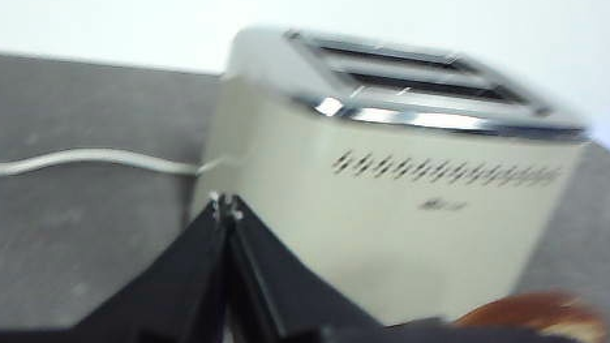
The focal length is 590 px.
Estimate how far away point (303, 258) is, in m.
0.368
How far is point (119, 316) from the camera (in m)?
0.082
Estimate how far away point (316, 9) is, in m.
0.880
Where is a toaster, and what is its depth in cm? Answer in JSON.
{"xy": [406, 167], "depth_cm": 35.2}
